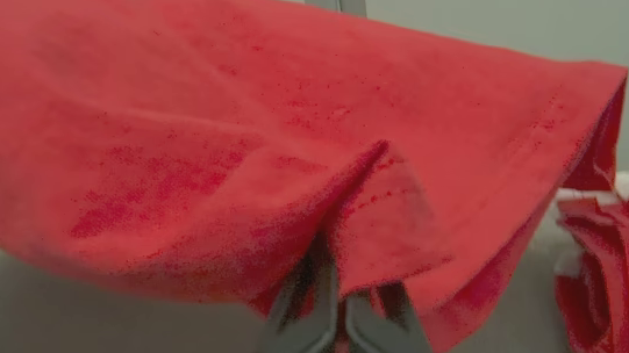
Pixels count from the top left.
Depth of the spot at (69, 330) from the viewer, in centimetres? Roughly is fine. Roughly 33 cm
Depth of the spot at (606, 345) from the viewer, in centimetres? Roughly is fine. Roughly 23 cm
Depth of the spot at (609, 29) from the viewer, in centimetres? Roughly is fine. Roughly 64 cm
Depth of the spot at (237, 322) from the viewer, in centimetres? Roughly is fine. Roughly 31 cm
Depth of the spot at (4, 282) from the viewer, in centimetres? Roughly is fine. Roughly 38 cm
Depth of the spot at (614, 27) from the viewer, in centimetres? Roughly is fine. Roughly 64 cm
